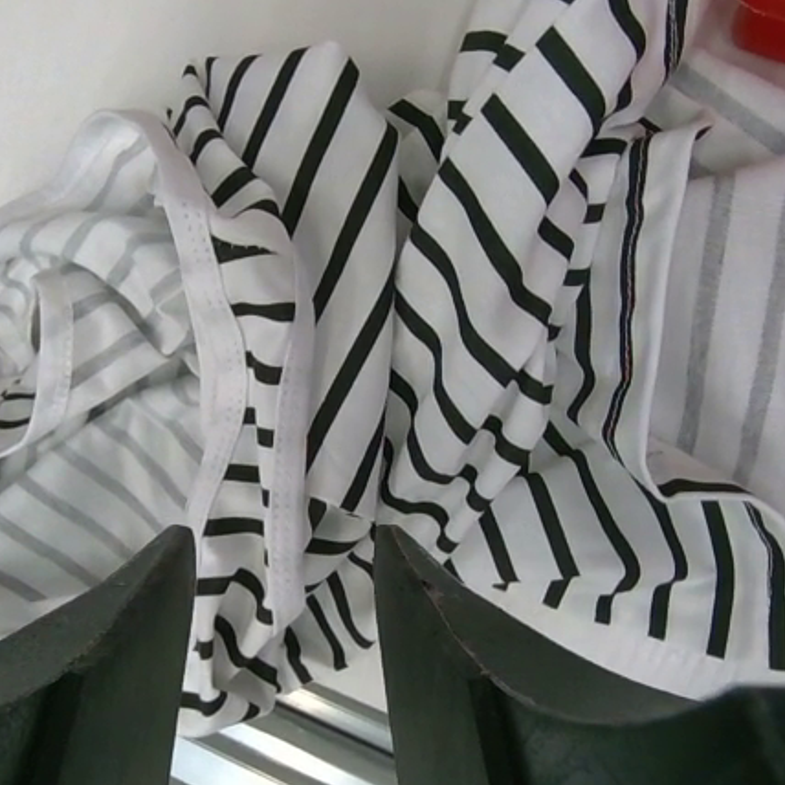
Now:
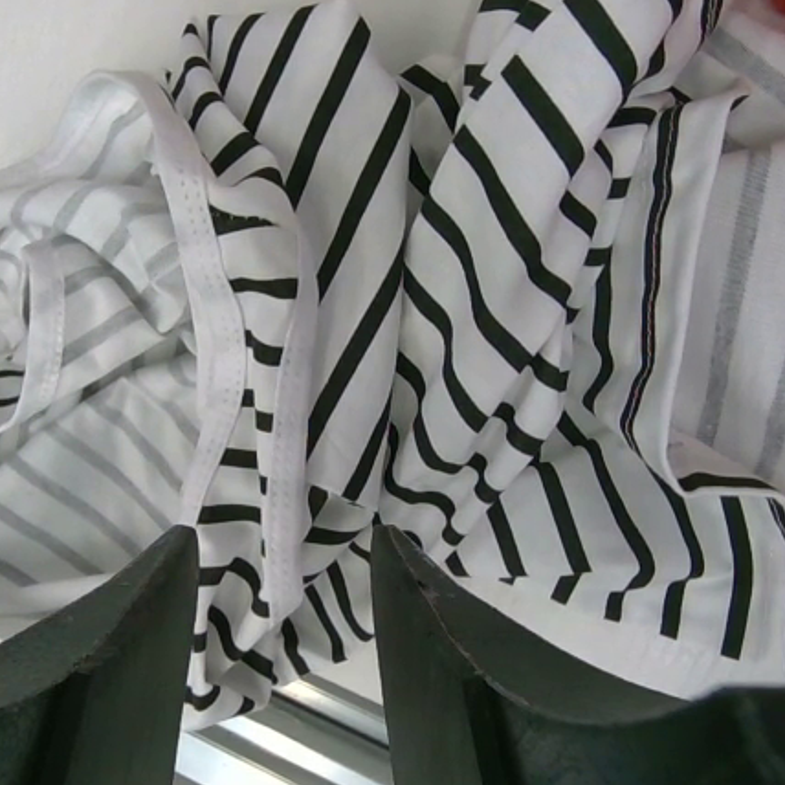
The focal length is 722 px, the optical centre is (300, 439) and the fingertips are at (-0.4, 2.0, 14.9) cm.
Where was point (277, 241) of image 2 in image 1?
[275, 267]
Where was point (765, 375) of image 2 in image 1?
[738, 385]
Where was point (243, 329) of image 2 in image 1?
[243, 350]
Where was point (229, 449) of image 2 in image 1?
[232, 465]
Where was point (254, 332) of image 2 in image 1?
[254, 353]
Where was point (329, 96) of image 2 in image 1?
[321, 132]
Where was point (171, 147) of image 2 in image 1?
[174, 181]
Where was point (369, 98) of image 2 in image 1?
[359, 132]
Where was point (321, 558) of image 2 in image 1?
[322, 568]
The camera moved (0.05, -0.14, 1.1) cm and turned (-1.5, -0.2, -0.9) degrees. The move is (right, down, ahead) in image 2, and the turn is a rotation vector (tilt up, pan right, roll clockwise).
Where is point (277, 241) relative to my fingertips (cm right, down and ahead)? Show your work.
Match in image 1: (275, 267)
Lens distortion: small
Without the rotation = (275, 267) rotated by (1.5, 0.2, 0.9) degrees = (280, 247)
Parallax in y = 247 - 241 = 6 px, too small to triangulate
Estimated depth: about 17.8 cm
Right of the camera = (x - centre x) * depth / focal length = (277 - 300) * 17.8 / 722 = -0.6 cm
Down from the camera = (y - centre y) * depth / focal length = (241 - 439) * 17.8 / 722 = -4.9 cm
Offset = (right, down, depth) - fingertips = (-0.6, -4.9, 17.8) - (-0.4, 2.0, 14.9) = (-0.2, -6.9, 2.9) cm
Between the fingers? no
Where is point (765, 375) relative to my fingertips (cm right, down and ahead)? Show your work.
Match in image 1: (738, 385)
Lens distortion: small
Without the rotation = (738, 385) rotated by (1.5, 0.2, 0.9) degrees = (743, 373)
Parallax in x = 743 - 765 = -22 px
Pixels from centre = 743 - 300 = 443 px
Depth = (focal length * move right - pixels from centre * move ahead) / parallax = (722 * 0.05 - 443 * 1.1) / (-22) = (36.1 - 487.3) / (-22) = -451.2 / (-22) = 20.5 cm
Right of the camera: about 13.4 cm
Down from the camera: about -1.8 cm
Offset = (right, down, depth) - fingertips = (13.4, -1.8, 20.5) - (-0.4, 2.0, 14.9) = (13.8, -3.8, 5.6) cm
Between the fingers? no
